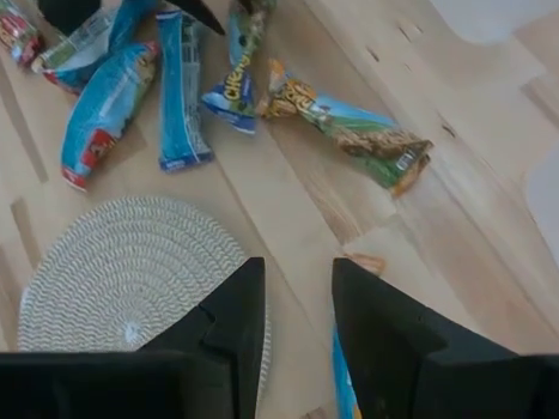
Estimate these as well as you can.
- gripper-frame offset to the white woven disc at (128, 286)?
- Left: 10.9 centimeters, down: 10.0 centimeters, forward: 15.0 centimeters.
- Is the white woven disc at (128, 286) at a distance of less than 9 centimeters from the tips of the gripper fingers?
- No.
